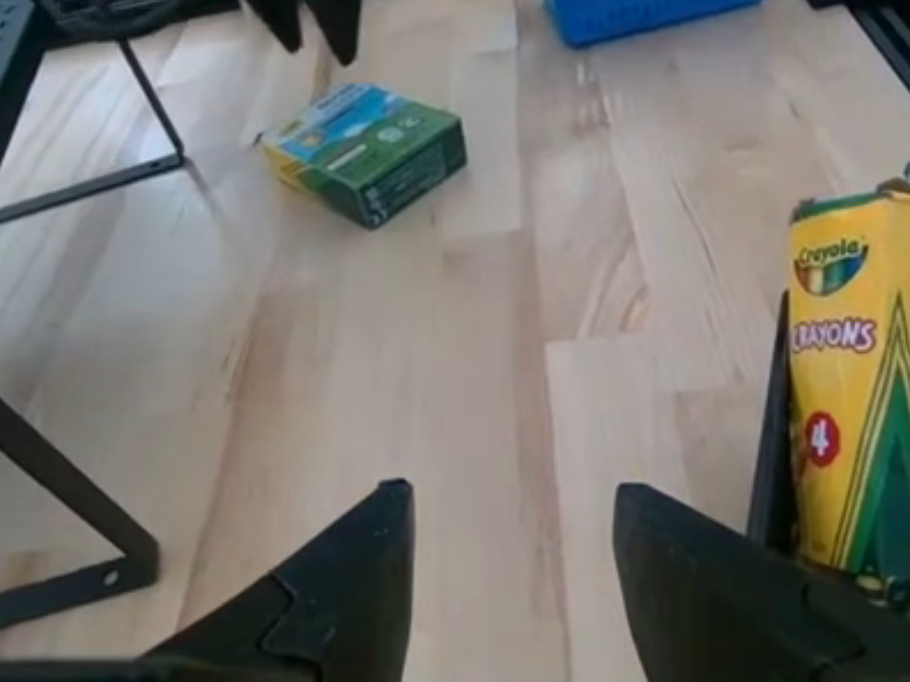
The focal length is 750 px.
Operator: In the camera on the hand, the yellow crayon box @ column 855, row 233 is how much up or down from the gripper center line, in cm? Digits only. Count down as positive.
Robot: -2.9
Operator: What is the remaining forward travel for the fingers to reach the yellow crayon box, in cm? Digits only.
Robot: 9.7
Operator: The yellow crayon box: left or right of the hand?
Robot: right
